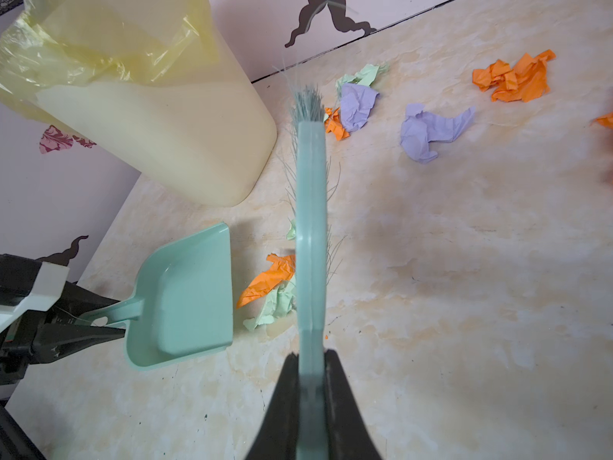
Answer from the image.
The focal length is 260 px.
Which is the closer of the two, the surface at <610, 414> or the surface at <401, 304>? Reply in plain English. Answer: the surface at <610, 414>
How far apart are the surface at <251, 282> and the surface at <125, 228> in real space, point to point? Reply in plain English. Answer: Approximately 442 millimeters.
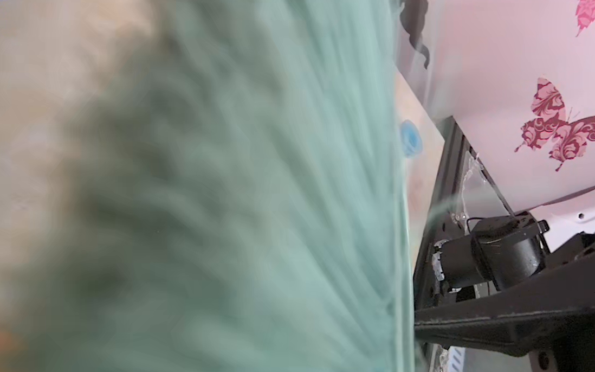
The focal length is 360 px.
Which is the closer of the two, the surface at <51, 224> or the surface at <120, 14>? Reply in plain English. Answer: the surface at <51, 224>
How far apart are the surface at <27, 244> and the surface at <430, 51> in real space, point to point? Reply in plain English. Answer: Approximately 595 millimeters.
